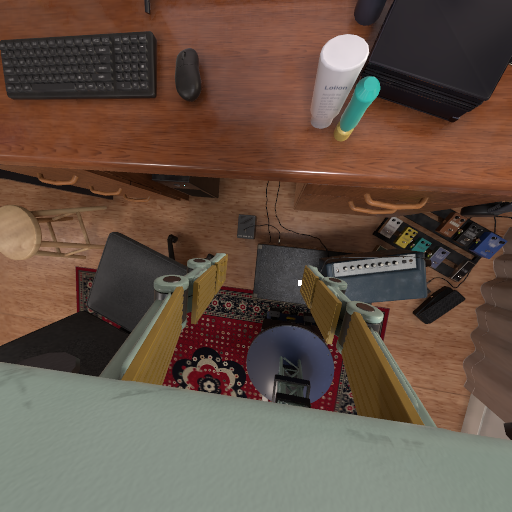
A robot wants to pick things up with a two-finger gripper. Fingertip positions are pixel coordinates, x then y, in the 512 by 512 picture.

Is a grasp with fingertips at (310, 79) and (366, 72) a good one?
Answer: Yes

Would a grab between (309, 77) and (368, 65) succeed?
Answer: Yes

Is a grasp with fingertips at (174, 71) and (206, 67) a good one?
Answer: Yes

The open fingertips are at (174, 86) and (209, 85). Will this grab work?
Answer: Yes

